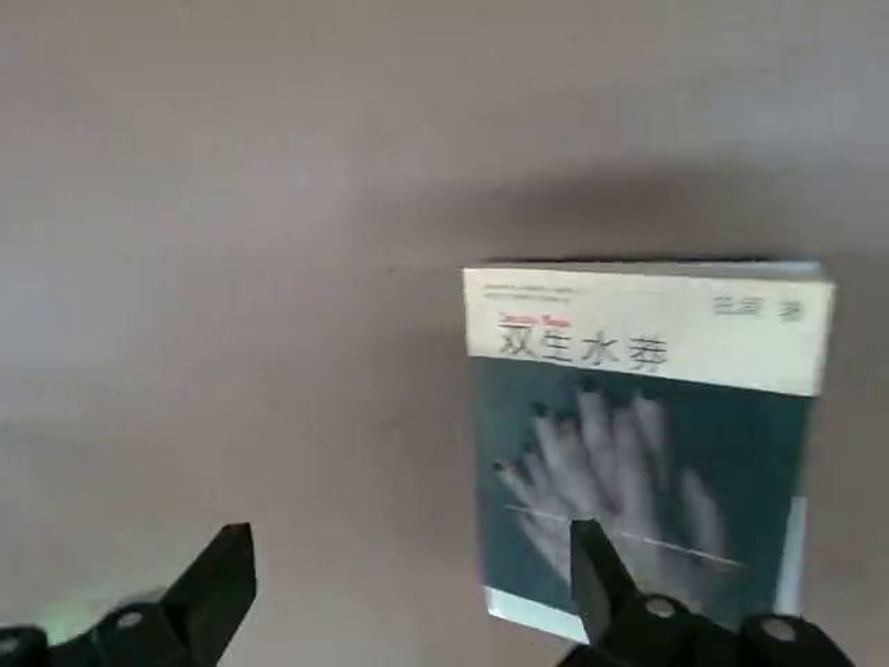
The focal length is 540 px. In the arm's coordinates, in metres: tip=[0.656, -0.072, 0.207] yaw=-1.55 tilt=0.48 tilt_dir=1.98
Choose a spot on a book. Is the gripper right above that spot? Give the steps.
Book: pixel (646, 389)
Spot straight below the gripper: (552, 364)
Gap right in the image ~ 0.048 m
Gap up in the image ~ -0.006 m
Image right, in the arm's axes = (cos(yaw), sin(yaw)) = (cos(-1.55), sin(-1.55)) = (0.021, -1.000)
Image up, in the arm's axes = (-sin(yaw), cos(yaw)) = (1.000, 0.021)
Move = gap right * image right + gap up * image up = 0.048 * (0.021, -1.000) + (-0.006) * (1.000, 0.021) = (-0.005, -0.048) m
New position = tip + move = (0.656, -0.072) + (-0.005, -0.048) = (0.651, -0.120) m
Distance to move = sqrt((-0.005)**2 + (-0.048)**2) = 0.048 m
Lined up (within 0.02 m)? 0.048 >= 0.02, so no
